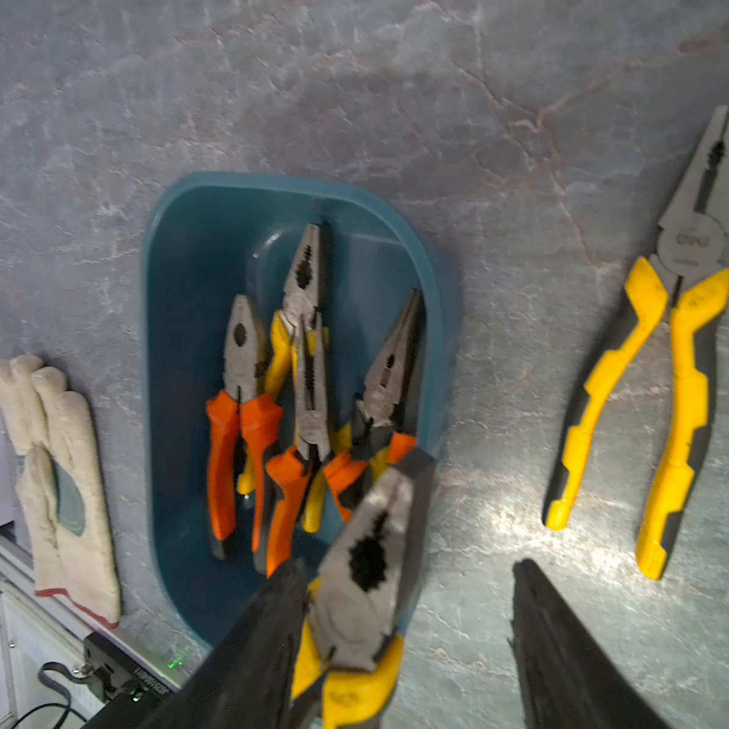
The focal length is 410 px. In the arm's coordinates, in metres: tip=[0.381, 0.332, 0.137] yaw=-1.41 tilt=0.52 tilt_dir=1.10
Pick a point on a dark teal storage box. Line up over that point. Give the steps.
Dark teal storage box: at (227, 221)
Going straight down, the gripper lands at: (405, 587)
Gap right in the picture ~ -0.146 m
Gap up in the picture ~ 0.094 m
Picture right, in the arm's axes = (cos(yaw), sin(yaw)) = (cos(-1.41), sin(-1.41)) = (0.160, -0.987)
Picture up, in the arm's axes = (-sin(yaw), cos(yaw)) = (0.987, 0.160)
Move = gap right * picture right + gap up * picture up = -0.146 * (0.160, -0.987) + 0.094 * (0.987, 0.160) = (0.069, 0.159) m
Target = tip + move = (0.381, 0.332) + (0.069, 0.159) = (0.450, 0.491) m
Distance to move = sqrt(0.069**2 + 0.159**2) = 0.173 m
Lined up before moving (within 0.02 m)? 0.173 >= 0.02, so no
